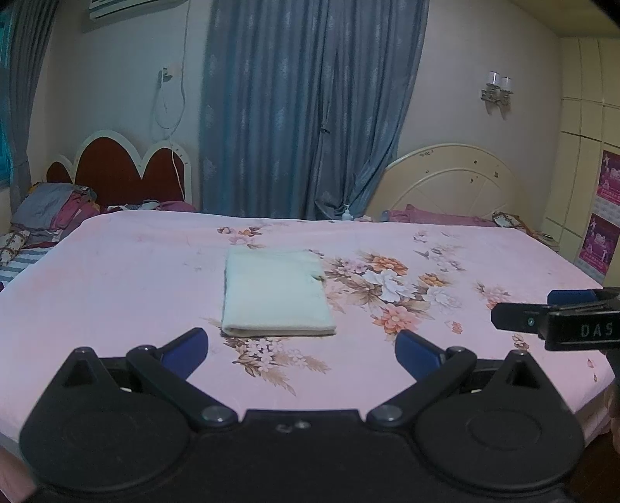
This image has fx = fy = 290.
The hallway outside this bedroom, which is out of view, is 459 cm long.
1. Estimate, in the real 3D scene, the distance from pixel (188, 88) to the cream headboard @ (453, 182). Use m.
I get 2.08 m.
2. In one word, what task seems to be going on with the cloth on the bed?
Folding
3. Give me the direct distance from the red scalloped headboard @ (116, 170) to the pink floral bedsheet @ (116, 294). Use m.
Just about 1.73 m.
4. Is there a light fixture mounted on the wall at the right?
Yes, there is
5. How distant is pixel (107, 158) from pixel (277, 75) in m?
Looks like 1.34 m.
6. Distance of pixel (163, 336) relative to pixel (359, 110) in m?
Approximately 1.84 m.
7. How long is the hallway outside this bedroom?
459 cm
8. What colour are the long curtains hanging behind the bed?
Greyish blue
